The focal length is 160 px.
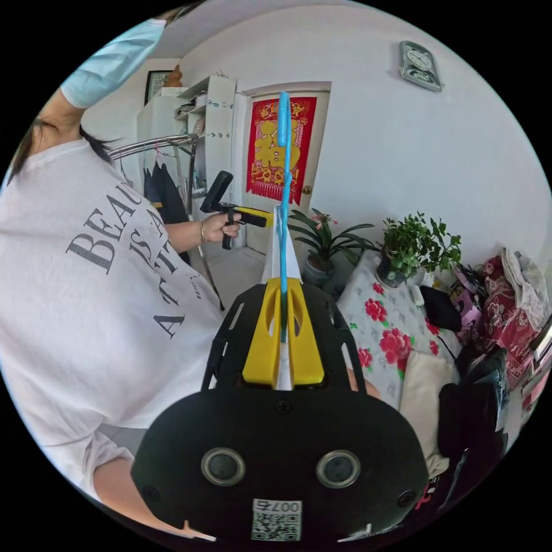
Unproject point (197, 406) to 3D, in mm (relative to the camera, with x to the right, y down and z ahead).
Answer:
(-27, 43, 42)

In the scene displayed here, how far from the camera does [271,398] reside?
4.7 centimetres

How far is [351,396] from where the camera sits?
45mm

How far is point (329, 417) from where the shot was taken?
0.04 metres

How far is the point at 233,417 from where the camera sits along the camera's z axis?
0.04 meters

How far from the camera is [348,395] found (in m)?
0.04

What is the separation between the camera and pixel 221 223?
39.8 cm

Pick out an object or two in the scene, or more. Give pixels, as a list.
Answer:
- door (310, 155)
- flowered cloth (385, 322)
- blue hanger (283, 230)
- clothes rack (155, 144)

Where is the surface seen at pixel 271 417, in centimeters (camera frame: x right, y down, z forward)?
(-0.2, 4.3, 4.1)

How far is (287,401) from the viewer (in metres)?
0.05

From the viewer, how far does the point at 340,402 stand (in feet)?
0.14
